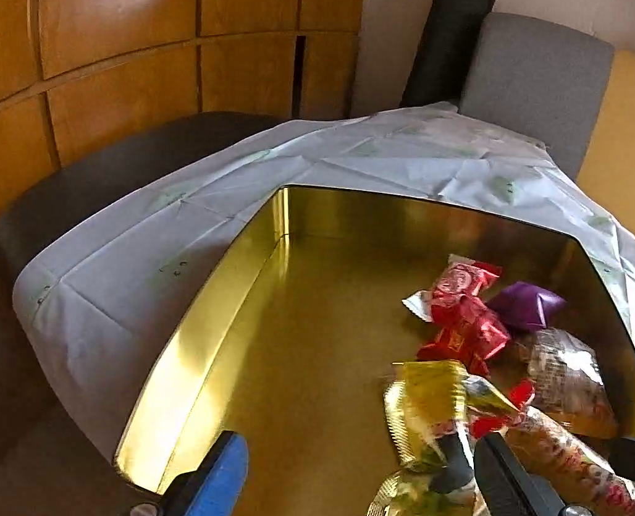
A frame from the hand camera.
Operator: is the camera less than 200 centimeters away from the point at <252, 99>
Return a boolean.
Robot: True
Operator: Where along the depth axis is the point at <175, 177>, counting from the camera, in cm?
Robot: 47.4 centimeters.
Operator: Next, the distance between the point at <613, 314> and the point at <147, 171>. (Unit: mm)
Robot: 569 millimeters.
